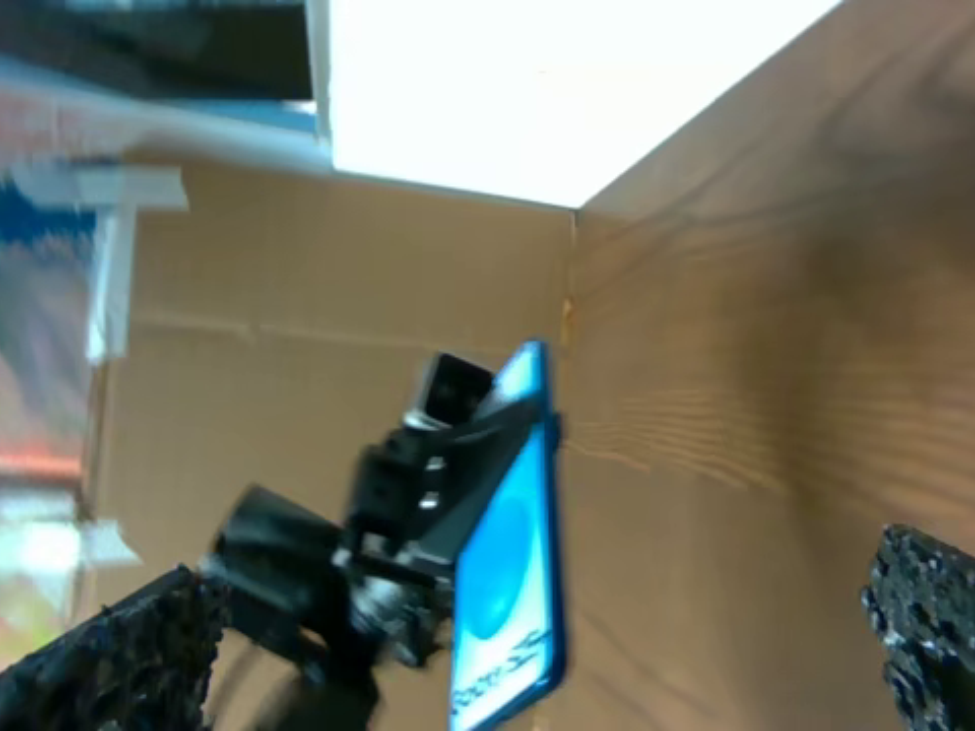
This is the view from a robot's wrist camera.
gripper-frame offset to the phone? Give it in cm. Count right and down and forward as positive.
(-0.2, +10.6, +10.5)

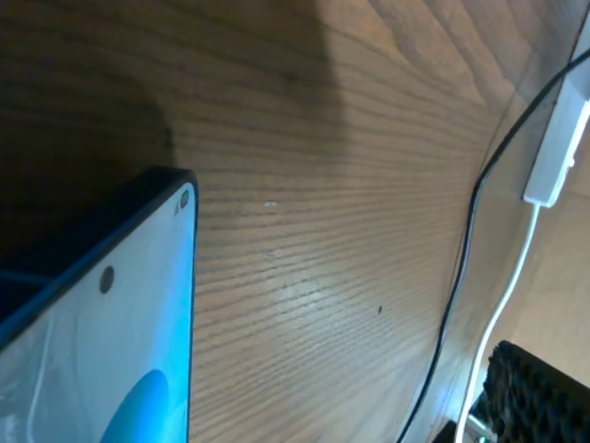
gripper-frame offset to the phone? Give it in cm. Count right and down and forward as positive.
(-3.2, -3.6, -3.3)

